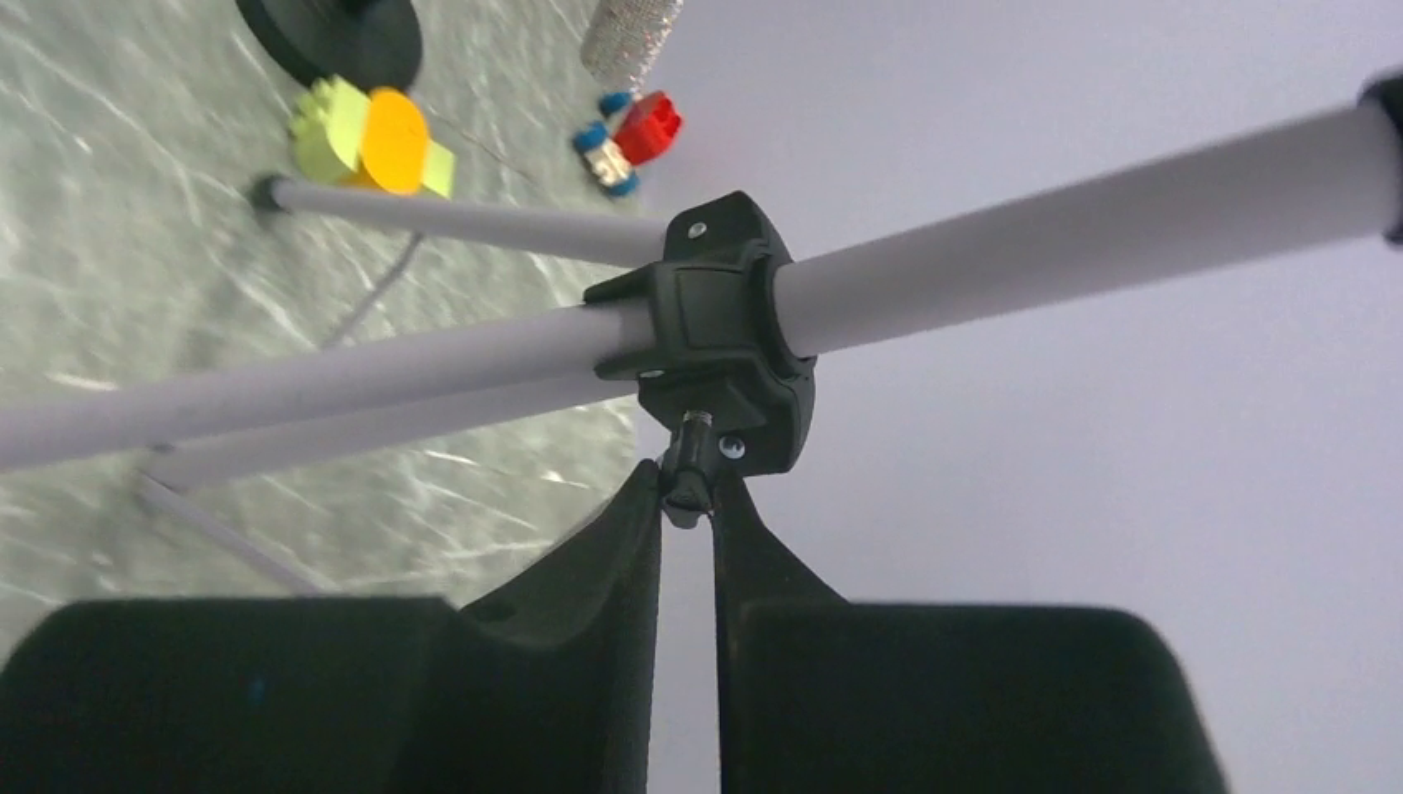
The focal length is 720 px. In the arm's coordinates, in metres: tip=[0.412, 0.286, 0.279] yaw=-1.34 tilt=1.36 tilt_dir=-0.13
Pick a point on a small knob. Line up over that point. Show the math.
Small knob: pixel (689, 459)
Spot straight below the gripper: (109, 540)
Error right in the picture ~ -0.010 m (as if seen from straight overhead; perspective puts the point's pixel right of the landing spot)
Error up in the picture ~ 0.003 m
Picture right, in the arm's axes = (cos(yaw), sin(yaw)) = (cos(-1.34), sin(-1.34)) = (0.229, -0.973)
Picture up, in the arm's axes = (-sin(yaw), cos(yaw)) = (0.973, 0.229)
Move = error right * picture right + error up * picture up = -0.010 * (0.229, -0.973) + 0.003 * (0.973, 0.229) = (0.001, 0.010) m
Target = tip + move = (0.412, 0.286) + (0.001, 0.010) = (0.413, 0.296) m
Length of the move = sqrt(0.001**2 + 0.010**2) = 0.010 m
Lined up before the move (within 0.02 m)? 0.010 < 0.02, so yes
